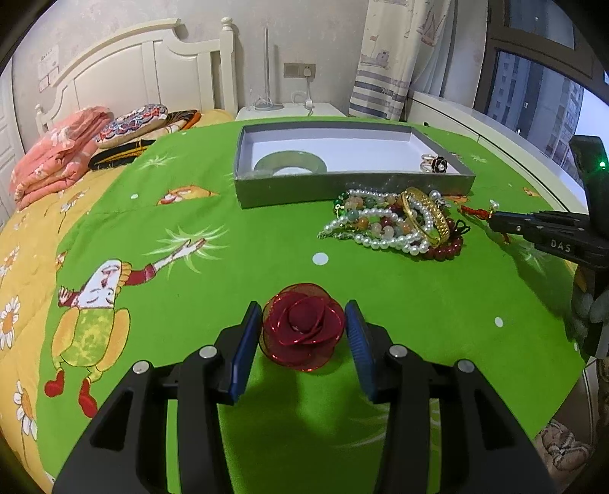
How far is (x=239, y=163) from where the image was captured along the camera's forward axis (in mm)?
231

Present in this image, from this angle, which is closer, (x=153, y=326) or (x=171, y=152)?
(x=153, y=326)

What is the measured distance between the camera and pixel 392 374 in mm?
68

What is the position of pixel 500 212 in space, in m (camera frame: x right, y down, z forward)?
(0.209, -0.040, 0.182)

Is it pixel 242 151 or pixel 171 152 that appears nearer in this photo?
pixel 242 151

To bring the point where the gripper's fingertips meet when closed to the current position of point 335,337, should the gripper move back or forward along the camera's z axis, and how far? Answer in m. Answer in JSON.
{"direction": "back", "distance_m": 0.027}

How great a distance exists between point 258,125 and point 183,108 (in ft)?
3.66

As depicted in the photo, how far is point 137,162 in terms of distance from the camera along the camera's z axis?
0.30m

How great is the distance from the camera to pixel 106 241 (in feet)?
0.61

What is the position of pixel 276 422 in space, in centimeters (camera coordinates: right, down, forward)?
(-1.5, 9.3, 10.1)

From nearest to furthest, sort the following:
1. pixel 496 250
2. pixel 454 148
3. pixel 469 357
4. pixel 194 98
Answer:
pixel 469 357
pixel 496 250
pixel 454 148
pixel 194 98

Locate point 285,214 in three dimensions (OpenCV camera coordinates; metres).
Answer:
(-0.016, -0.032, 0.213)

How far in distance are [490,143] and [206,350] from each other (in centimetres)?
72.9

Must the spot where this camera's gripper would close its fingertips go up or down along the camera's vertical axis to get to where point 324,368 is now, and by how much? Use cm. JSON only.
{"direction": "down", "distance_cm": 3.4}

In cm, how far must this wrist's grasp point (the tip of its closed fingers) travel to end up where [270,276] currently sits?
4.7

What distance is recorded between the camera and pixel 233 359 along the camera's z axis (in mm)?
73

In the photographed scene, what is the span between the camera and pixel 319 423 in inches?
3.98

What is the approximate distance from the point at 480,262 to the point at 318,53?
1339 mm

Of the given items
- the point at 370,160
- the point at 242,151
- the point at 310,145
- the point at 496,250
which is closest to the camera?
the point at 496,250

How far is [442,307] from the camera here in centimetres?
14.9

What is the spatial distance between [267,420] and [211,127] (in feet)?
1.59

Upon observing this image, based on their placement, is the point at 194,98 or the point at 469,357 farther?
the point at 194,98

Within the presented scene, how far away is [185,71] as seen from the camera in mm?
860

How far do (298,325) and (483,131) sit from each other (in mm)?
708

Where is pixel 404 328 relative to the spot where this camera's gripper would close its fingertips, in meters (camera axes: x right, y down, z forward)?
(0.067, 0.017, 0.010)

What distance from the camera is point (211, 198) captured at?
0.23 metres

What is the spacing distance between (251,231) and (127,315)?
12.6 cm
